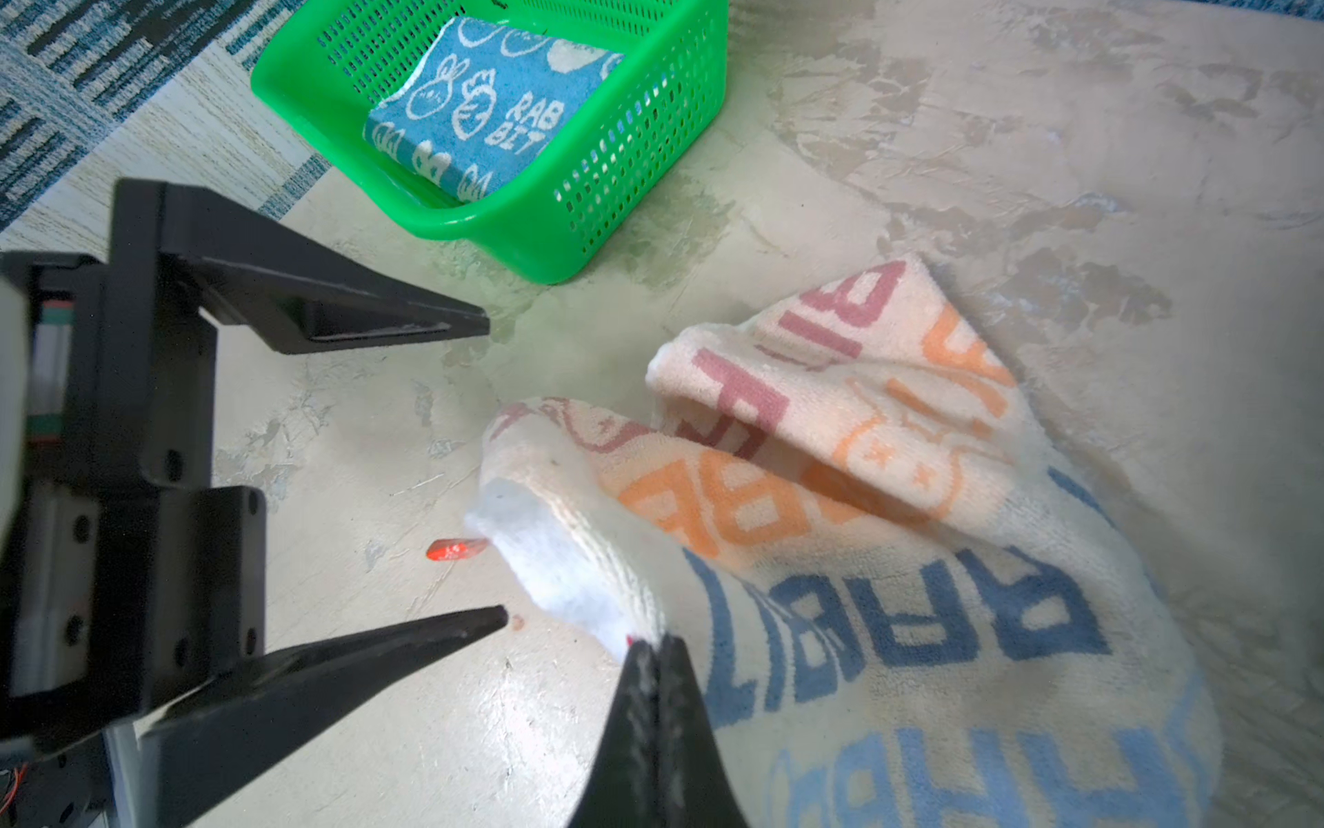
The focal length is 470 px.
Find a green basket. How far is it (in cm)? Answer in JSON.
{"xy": [347, 50], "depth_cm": 41.4}
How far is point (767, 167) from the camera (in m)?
0.31
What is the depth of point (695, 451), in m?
0.19
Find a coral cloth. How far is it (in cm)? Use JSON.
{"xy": [885, 564], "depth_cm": 17.1}
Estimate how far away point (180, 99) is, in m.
0.44
